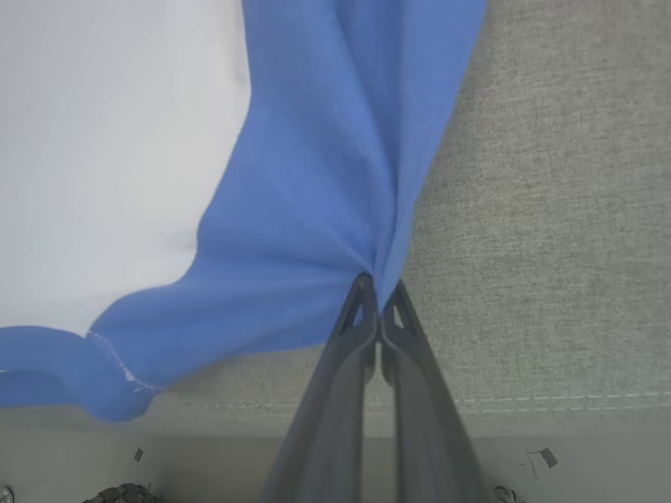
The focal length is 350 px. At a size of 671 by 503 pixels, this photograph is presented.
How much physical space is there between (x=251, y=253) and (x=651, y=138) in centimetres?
13.6

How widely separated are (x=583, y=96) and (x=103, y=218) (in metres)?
0.186

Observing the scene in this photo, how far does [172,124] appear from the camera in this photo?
142mm

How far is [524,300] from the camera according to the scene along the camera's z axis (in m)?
0.110

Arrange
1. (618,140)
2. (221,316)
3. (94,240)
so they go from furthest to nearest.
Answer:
(94,240) > (221,316) > (618,140)

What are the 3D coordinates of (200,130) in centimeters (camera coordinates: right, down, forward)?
(-5.2, -4.7, 13.8)

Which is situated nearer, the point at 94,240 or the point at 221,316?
the point at 221,316

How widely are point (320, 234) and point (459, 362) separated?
0.066m

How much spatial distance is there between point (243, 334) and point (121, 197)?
0.257 feet

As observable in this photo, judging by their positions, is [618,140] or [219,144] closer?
[618,140]

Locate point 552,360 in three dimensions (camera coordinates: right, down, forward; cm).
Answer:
(7.2, 3.6, 10.9)

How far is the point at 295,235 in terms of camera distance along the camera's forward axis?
118mm

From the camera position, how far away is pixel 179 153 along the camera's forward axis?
14.0 centimetres

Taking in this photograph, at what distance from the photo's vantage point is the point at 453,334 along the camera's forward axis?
0.390 feet

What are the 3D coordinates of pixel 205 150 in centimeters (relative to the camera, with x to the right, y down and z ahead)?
(-4.9, -3.9, 13.7)

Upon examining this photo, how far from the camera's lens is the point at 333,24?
0.359 feet

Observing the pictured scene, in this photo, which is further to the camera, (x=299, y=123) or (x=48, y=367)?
(x=48, y=367)

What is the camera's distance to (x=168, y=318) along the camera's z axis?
13.7 cm

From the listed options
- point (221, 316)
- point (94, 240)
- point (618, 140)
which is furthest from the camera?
point (94, 240)

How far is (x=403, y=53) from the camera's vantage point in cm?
10.5

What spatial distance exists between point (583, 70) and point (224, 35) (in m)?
0.127

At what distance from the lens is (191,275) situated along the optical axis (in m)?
0.136

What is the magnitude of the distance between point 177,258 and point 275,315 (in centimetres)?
4.9
